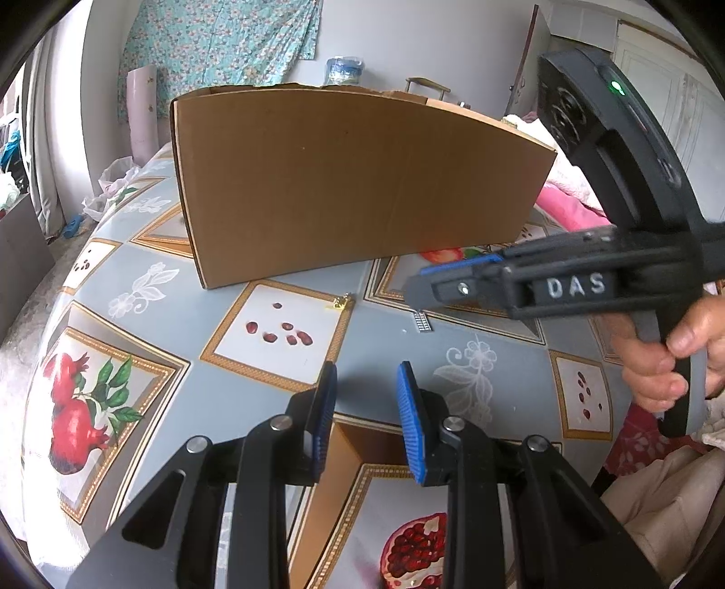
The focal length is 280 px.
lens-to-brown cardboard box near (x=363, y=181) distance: 0.147m.
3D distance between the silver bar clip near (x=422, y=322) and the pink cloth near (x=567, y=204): 0.412m.
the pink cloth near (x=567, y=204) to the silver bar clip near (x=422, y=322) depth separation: 0.194m.
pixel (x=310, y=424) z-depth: 0.077m.
